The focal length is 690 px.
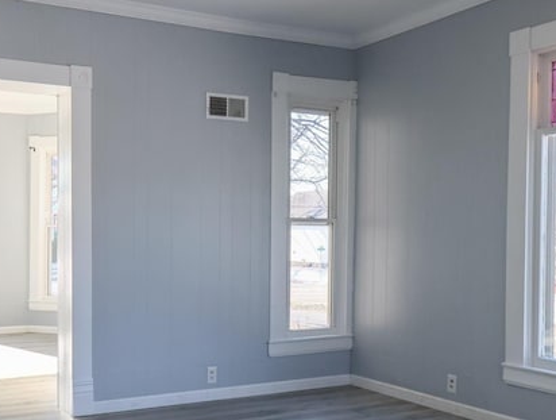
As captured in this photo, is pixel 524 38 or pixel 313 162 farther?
pixel 313 162

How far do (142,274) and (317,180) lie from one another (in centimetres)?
172

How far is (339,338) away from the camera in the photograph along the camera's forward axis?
567cm

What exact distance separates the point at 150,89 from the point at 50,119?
3975 mm

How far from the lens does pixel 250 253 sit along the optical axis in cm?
529

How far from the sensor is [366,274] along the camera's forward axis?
18.5 feet

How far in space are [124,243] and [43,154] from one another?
13.6ft

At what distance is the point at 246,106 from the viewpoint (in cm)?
530

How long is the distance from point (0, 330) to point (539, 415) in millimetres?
6208

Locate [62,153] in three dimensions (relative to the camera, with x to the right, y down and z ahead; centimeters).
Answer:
(-149, -39, 470)

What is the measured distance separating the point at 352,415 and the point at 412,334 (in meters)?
0.84

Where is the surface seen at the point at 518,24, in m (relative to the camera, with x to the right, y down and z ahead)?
(1.49, -1.14, 4.52)

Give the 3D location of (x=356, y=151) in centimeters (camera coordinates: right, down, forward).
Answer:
(64, -47, 579)

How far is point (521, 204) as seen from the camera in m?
4.43

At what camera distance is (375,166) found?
561 centimetres

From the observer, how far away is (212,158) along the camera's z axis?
514 cm

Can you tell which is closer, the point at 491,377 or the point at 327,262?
the point at 491,377

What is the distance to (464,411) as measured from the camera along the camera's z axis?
4.76m

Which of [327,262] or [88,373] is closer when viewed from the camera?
[88,373]

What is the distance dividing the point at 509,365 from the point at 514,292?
464 millimetres

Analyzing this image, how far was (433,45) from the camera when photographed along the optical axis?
5154 mm
